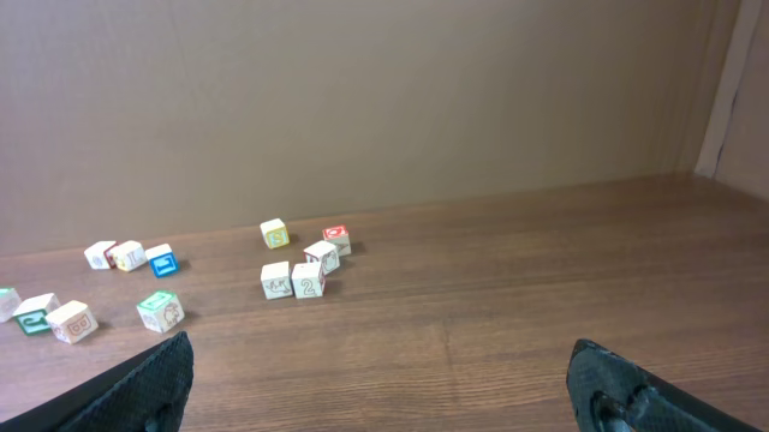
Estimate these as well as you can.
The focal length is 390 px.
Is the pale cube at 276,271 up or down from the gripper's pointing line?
Down.

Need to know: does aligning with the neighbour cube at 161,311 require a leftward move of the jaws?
yes

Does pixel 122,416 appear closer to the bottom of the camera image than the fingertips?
Yes.

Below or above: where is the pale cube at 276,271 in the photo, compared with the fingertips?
Above.

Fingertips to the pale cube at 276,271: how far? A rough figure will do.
Roughly 37cm.

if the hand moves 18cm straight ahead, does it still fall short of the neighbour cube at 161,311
yes

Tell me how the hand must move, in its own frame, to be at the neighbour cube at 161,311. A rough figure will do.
23cm to the left, 19cm down and 25cm forward.

